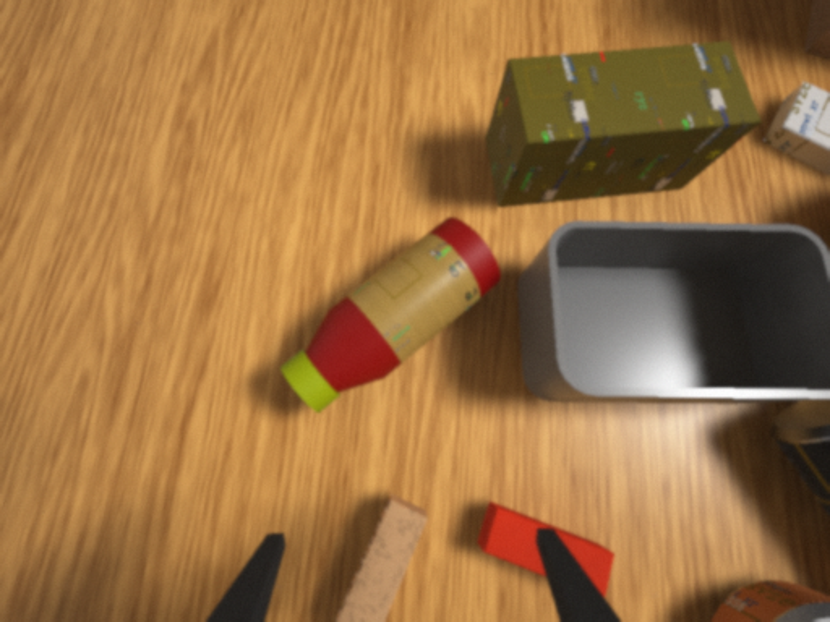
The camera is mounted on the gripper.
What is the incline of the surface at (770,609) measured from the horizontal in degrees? 90
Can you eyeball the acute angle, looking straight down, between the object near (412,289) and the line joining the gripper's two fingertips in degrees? 40
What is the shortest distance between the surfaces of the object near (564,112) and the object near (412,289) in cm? 4.2
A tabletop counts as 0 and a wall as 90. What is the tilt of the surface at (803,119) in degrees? 0
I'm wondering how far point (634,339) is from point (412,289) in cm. 13.5
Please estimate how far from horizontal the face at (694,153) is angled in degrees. 90
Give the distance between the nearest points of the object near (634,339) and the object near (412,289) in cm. 1.6
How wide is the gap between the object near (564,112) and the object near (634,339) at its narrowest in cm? 3.9
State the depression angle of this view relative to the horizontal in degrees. 75
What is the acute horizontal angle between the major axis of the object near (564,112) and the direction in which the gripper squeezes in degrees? 6
